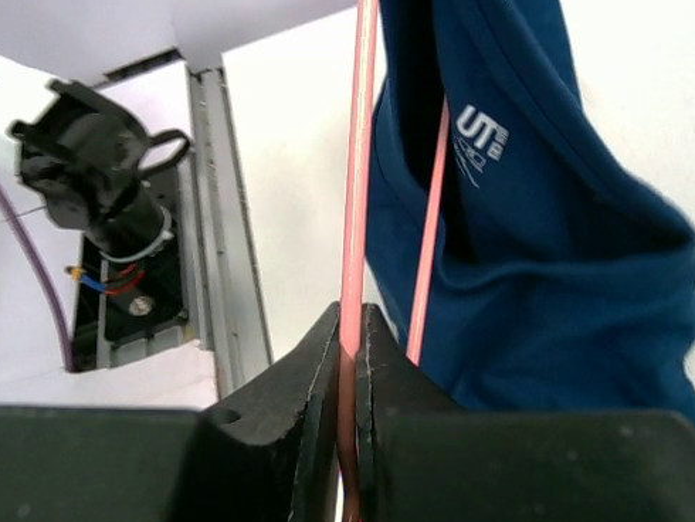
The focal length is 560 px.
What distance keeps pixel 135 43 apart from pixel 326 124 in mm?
302

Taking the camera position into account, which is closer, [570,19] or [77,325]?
[77,325]

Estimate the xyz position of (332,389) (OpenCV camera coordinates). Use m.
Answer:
(-0.002, 0.021, 0.093)

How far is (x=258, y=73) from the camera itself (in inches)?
25.44

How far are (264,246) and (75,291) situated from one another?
175mm

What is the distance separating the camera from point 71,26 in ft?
2.151

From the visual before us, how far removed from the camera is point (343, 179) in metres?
0.502

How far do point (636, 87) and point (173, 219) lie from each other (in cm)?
43.8

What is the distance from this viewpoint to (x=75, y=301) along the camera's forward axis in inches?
19.26

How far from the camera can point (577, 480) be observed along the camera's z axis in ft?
0.103

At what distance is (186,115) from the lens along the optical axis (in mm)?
627

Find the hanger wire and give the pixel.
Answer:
[363,119]

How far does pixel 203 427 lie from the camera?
0.034 metres

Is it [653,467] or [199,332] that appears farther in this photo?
[199,332]

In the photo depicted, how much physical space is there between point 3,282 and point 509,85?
53.5cm

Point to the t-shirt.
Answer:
(534,219)

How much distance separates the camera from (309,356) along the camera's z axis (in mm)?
105

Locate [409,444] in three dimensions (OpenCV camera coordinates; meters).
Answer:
(0.004, 0.011, 0.033)

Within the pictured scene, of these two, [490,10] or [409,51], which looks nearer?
[490,10]
